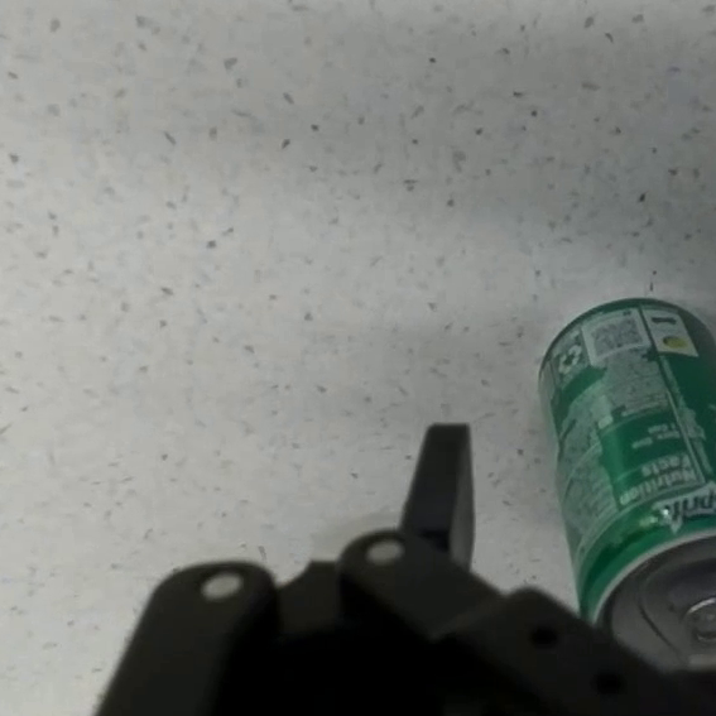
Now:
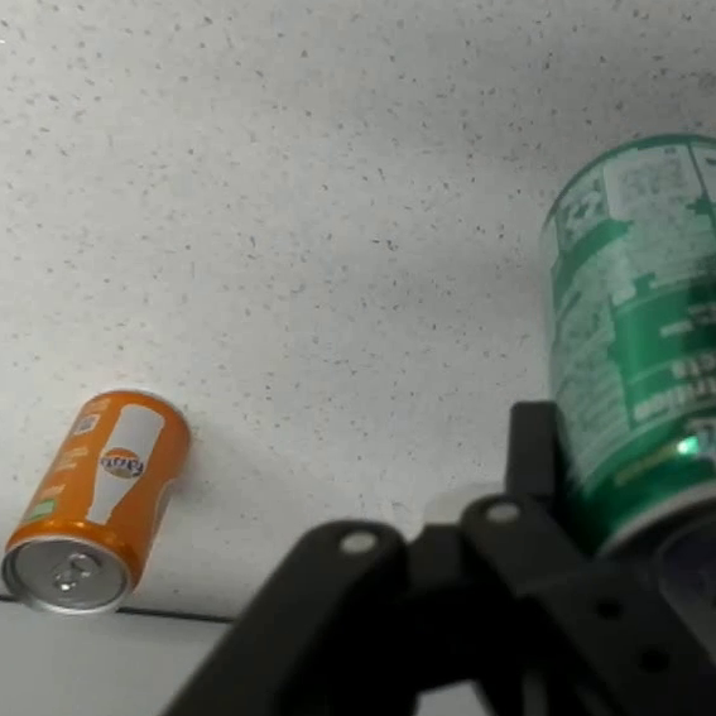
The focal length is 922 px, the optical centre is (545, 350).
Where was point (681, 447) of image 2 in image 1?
moved
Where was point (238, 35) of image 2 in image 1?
[214, 306]
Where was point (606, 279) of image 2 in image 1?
moved
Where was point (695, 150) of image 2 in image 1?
moved
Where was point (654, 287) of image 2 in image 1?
moved
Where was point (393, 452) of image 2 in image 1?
out of view
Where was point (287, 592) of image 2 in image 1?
on the gripper
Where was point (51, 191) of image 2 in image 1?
out of view
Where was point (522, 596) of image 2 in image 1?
on the gripper
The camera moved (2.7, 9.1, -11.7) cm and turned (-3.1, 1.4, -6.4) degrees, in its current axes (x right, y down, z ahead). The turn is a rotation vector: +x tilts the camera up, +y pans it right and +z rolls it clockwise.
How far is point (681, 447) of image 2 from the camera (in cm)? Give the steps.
Match in image 1: it moved, so can't triangulate
Depth by eye ≈ 12.8 cm
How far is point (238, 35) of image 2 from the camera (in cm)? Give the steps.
Match in image 1: (214, 306)
Lens distortion: small
With the camera's turn undone = (214, 306) rotated by (3.1, -1.4, 6.4) degrees = (196, 217)
Shift in y = 217 − 35 = 182 px
Pixels from centre = 217 − 350 = -133 px
Depth = (focal length × move down − pixels from centre × move ahead) ÷ shift = (922 × 9.1 − (-133) × (-11.7)) ÷ 182 = (8390.2 − 1556.1) ÷ 182 = 6834.1 ÷ 182 = 37.6 cm
